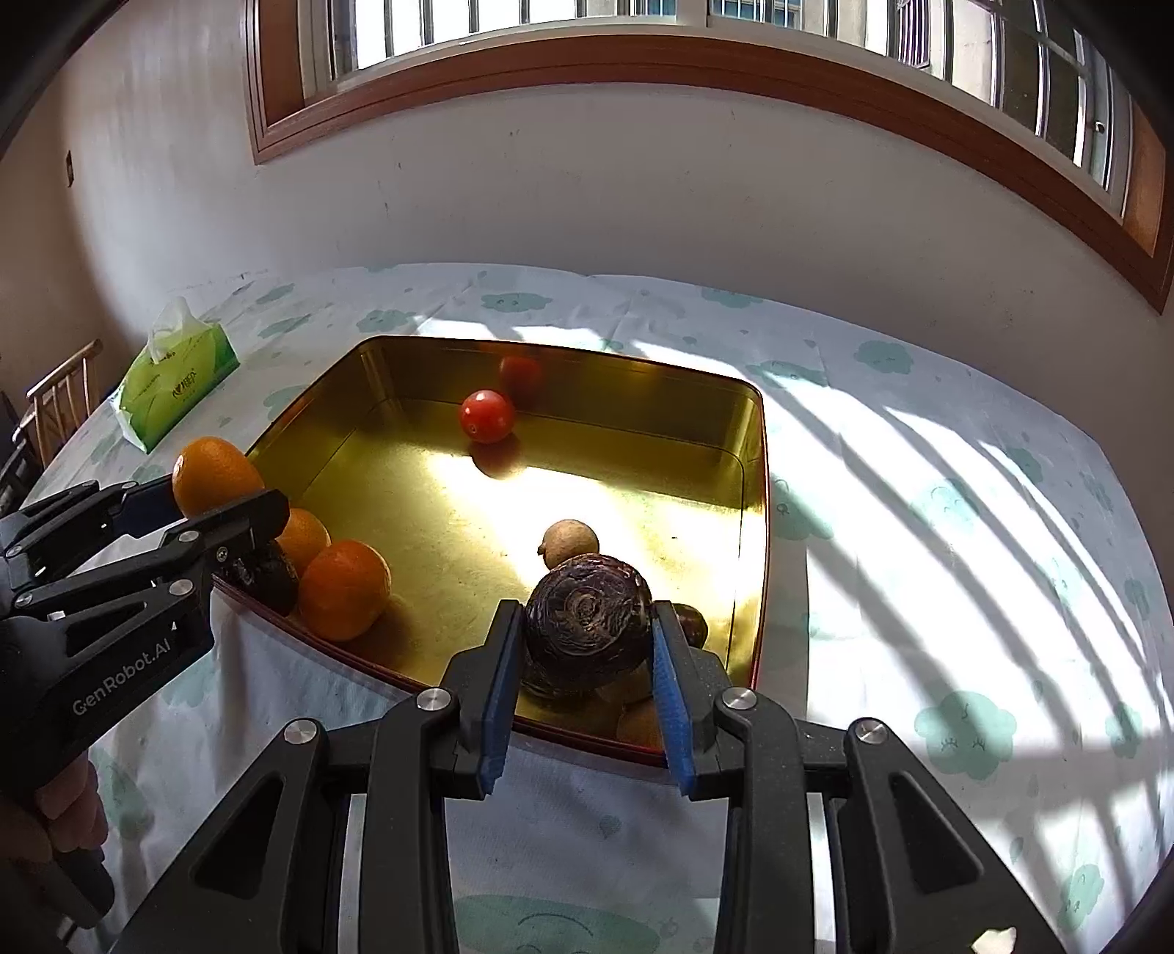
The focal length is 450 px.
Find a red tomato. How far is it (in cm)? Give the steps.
Location: (486, 415)
Edges: (459, 416), (514, 416)
Size in pixels = 514 − 459 = 55 px
Actual size ≈ 3.0 cm
Distance from the camera = focal length × actual size ÷ size in pixels = 450 × 3.0 ÷ 55 = 24.5 cm
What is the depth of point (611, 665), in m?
0.106
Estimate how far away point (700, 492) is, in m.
0.225
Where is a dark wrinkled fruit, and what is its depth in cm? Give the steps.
Location: (588, 614)
Edges: (586, 691), (588, 553)
Size in pixels = √((588 − 586)² + (691 − 553)²) = 138 px
Actual size ≈ 3.6 cm
Distance from the camera = focal length × actual size ÷ size in pixels = 450 × 3.6 ÷ 138 = 11.7 cm
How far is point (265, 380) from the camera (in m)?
0.319
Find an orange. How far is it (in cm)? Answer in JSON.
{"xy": [344, 591], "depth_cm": 15.0}
